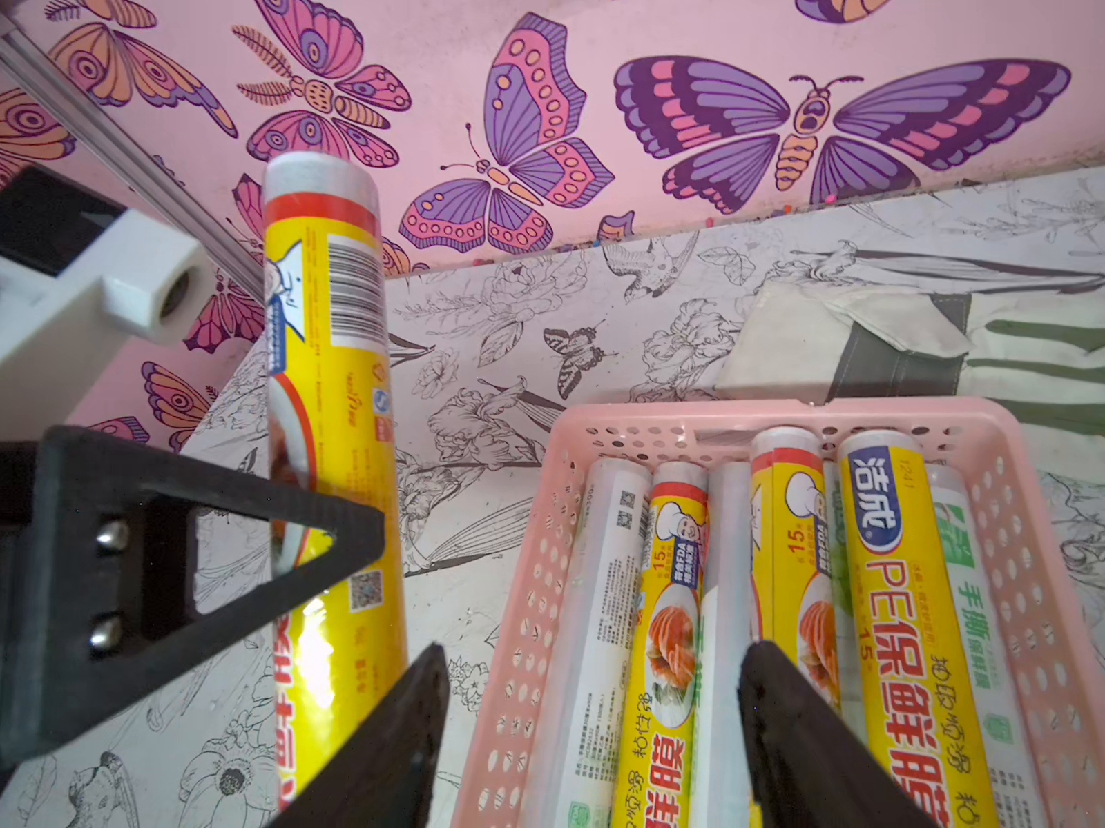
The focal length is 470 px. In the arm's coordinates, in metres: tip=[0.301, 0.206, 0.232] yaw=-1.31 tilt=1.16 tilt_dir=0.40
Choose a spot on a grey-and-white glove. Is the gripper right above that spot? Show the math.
Grey-and-white glove: at (950, 350)
Going straight down, the gripper lands at: (711, 748)
Error right in the picture ≈ 0.198 m
Error up in the picture ≈ 0.217 m
Picture right, in the arm's axes = (cos(yaw), sin(yaw)) = (cos(-1.31), sin(-1.31)) = (0.258, -0.966)
Picture up, in the arm's axes = (-sin(yaw), cos(yaw)) = (0.966, 0.258)
Move = error right × picture right + error up × picture up = 0.198 × (0.258, -0.966) + 0.217 × (0.966, 0.258) = (0.261, -0.135) m
Goal = tip + move = (0.301, 0.206) + (0.261, -0.135) = (0.562, 0.071) m
Distance to move = √(0.261² + (-0.135)²) = 0.294 m
Lined up (within 0.02 m)? 0.294 ≥ 0.02, so no
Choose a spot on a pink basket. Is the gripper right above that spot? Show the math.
Pink basket: at (772, 415)
Going straight down, the gripper lands at: (711, 748)
Error right in the picture ≈ 0.062 m
Error up in the picture ≈ 0.148 m
Picture right, in the arm's axes = (cos(yaw), sin(yaw)) = (cos(-1.31), sin(-1.31)) = (0.258, -0.966)
Picture up, in the arm's axes = (-sin(yaw), cos(yaw)) = (0.966, 0.258)
Move = error right × picture right + error up × picture up = 0.062 × (0.258, -0.966) + 0.148 × (0.966, 0.258) = (0.159, -0.022) m
Goal = tip + move = (0.301, 0.206) + (0.159, -0.022) = (0.460, 0.184) m
Distance to move = √(0.159² + (-0.022)²) = 0.161 m
Lined up (within 0.02 m)? 0.161 ≥ 0.02, so no
